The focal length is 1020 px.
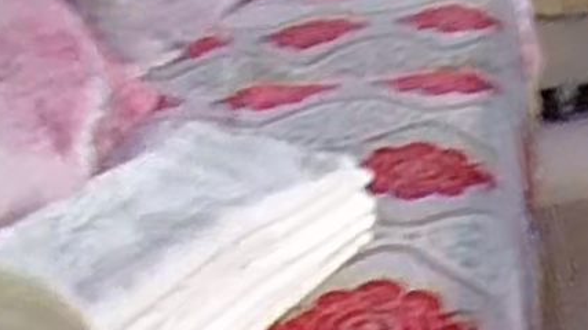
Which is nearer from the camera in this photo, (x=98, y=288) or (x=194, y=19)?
(x=98, y=288)

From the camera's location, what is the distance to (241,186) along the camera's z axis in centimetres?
86.6

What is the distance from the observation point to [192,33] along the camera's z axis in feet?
5.50

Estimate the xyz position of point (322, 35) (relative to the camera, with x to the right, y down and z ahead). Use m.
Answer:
(0.047, -0.210, 1.654)

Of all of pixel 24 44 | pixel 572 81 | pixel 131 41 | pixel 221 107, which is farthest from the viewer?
pixel 572 81

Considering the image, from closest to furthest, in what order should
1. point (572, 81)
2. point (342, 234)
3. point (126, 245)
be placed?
point (126, 245) → point (342, 234) → point (572, 81)

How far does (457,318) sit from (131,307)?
0.28 meters

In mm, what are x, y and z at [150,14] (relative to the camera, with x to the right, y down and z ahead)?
(-213, -226, 1572)

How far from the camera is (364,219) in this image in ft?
3.06

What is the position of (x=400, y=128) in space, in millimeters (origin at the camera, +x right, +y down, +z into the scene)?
(126, -44, 1209)

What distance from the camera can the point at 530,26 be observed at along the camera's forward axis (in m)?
2.08

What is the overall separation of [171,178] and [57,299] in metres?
0.24

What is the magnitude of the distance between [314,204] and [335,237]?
0.132 ft

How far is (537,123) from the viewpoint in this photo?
7.116ft

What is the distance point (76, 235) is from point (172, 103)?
0.65 m

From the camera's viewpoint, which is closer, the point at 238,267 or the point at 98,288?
the point at 98,288

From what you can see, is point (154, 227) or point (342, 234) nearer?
point (154, 227)

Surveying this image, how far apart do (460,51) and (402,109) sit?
0.29 meters

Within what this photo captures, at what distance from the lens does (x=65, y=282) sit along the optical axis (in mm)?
728

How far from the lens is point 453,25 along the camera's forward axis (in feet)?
5.26

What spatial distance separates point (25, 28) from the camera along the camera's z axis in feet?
3.74

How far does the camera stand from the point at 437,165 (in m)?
1.09

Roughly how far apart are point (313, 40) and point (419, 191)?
64.7 cm
